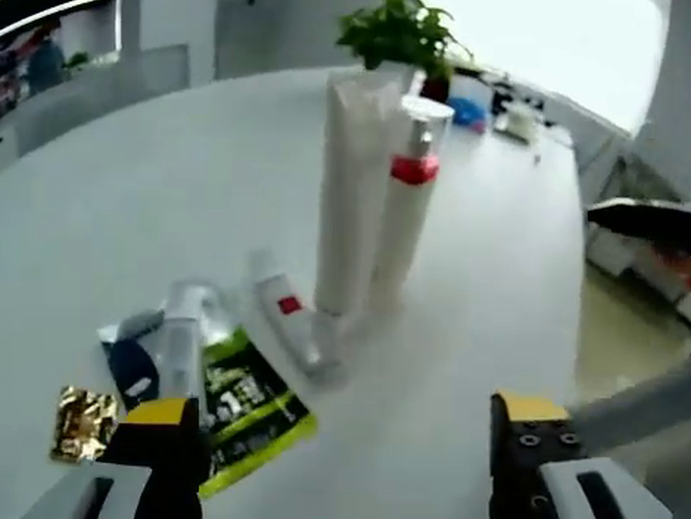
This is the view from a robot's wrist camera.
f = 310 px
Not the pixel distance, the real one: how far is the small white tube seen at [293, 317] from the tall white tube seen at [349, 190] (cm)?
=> Roughly 10.6 centimetres in a straight line.
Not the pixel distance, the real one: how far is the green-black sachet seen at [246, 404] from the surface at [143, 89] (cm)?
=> Roughly 188.0 centimetres in a straight line.
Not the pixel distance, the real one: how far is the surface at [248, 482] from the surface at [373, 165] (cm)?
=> Roughly 19.6 centimetres in a straight line.
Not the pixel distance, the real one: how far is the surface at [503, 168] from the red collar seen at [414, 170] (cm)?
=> Roughly 48.0 centimetres in a straight line.
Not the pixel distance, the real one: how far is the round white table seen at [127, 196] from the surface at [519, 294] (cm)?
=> Roughly 50.2 centimetres in a straight line.
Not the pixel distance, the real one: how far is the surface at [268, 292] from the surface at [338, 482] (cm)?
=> Roughly 14.3 centimetres in a straight line.
